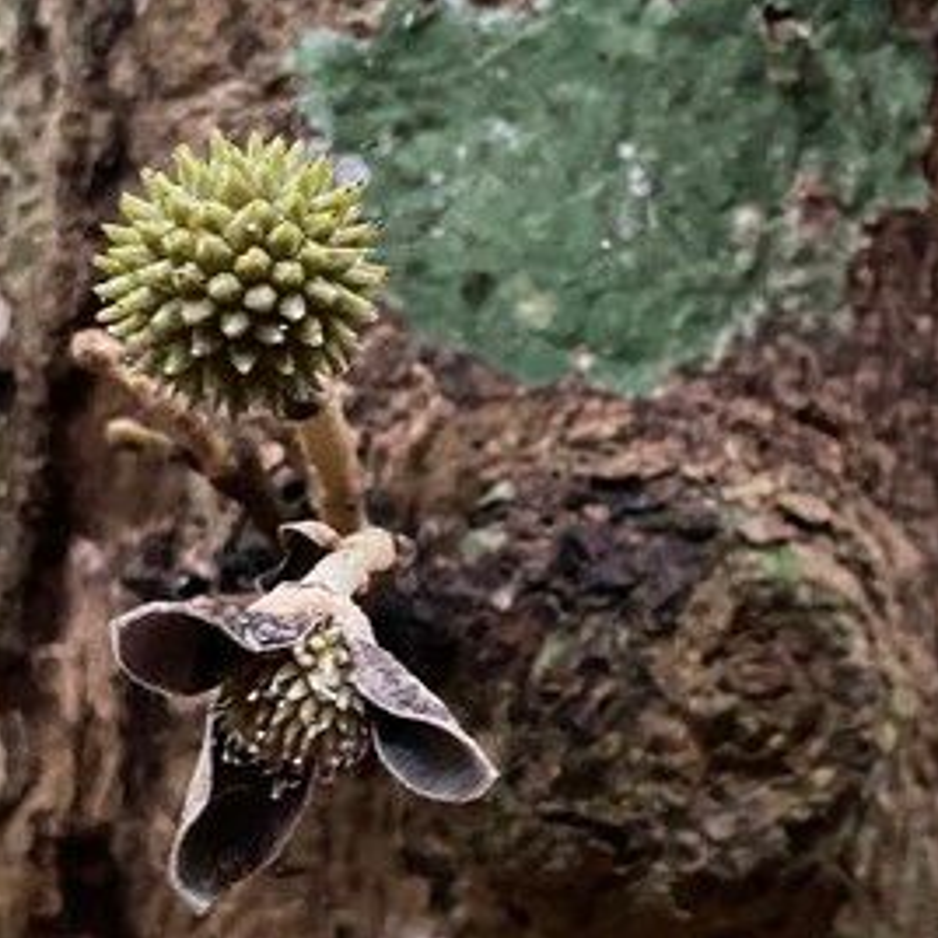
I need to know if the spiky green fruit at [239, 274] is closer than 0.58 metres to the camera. yes
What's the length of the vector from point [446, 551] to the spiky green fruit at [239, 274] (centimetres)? 4.5
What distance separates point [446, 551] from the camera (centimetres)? 28.3
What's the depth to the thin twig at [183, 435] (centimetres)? 25.8
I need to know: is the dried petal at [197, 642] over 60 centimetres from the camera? no
